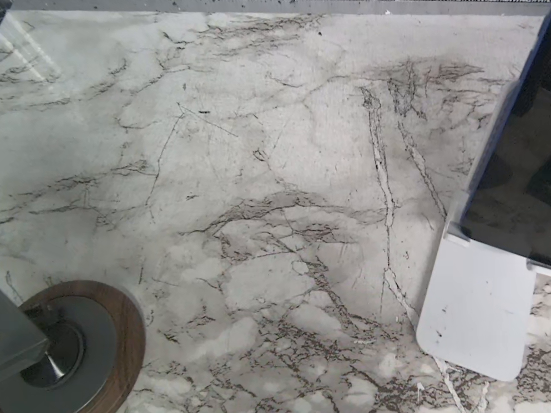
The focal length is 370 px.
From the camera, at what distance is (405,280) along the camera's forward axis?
23.7 cm

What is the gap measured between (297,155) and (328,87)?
0.226ft

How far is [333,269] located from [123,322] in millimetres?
137

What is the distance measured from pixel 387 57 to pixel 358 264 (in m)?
0.18

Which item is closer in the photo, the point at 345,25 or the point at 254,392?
the point at 254,392

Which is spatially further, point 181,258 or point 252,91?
point 252,91

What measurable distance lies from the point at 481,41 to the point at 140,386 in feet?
1.22

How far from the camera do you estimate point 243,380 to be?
0.23m

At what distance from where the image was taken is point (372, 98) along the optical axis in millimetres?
311

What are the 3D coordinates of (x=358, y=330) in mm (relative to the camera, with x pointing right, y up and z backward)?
(54, -76, -230)

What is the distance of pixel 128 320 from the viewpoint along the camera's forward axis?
26.0 centimetres

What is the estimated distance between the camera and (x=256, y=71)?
346 mm

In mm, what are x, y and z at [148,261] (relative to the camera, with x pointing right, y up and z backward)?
(-84, -38, -283)

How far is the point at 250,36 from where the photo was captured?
36.7 centimetres

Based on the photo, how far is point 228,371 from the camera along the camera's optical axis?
0.778 ft

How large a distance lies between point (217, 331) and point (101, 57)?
0.852ft

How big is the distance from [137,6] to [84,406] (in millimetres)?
343

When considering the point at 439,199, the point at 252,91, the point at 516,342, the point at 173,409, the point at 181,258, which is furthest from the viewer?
the point at 252,91

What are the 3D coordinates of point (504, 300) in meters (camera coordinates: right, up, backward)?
(0.146, -0.056, -0.209)

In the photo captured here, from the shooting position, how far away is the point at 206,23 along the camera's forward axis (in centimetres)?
38.2

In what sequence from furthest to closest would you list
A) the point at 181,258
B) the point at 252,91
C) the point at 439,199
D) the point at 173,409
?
the point at 252,91 → the point at 181,258 → the point at 439,199 → the point at 173,409

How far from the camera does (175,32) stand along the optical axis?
0.38 meters

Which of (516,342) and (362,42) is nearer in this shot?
(516,342)
